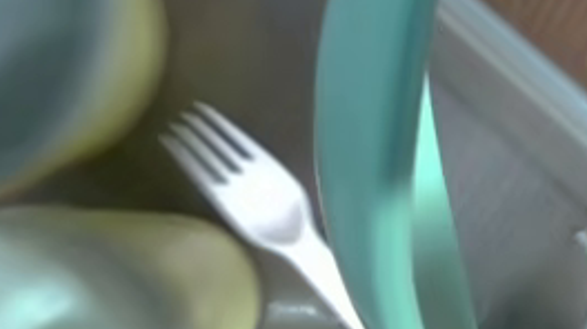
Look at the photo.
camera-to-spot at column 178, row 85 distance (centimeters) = 26
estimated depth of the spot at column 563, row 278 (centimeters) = 23
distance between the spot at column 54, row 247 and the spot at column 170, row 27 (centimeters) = 12
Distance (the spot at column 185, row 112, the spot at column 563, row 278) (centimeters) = 14
